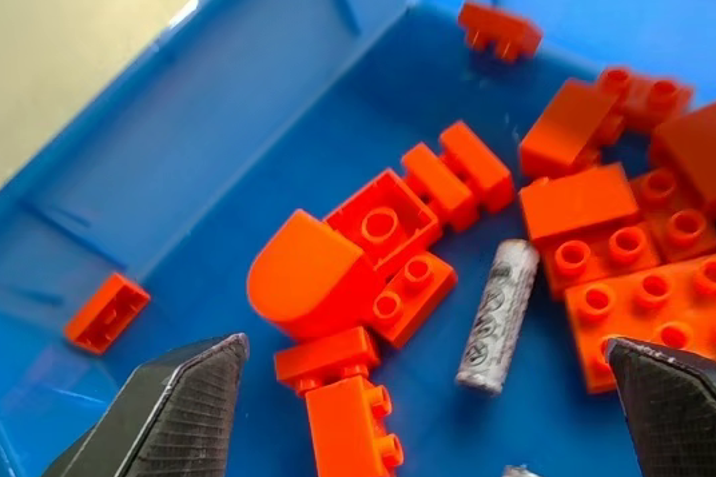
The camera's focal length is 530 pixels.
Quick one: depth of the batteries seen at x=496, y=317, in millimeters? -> 153
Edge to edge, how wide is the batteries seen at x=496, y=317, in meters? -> 0.013
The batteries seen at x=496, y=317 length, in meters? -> 0.048
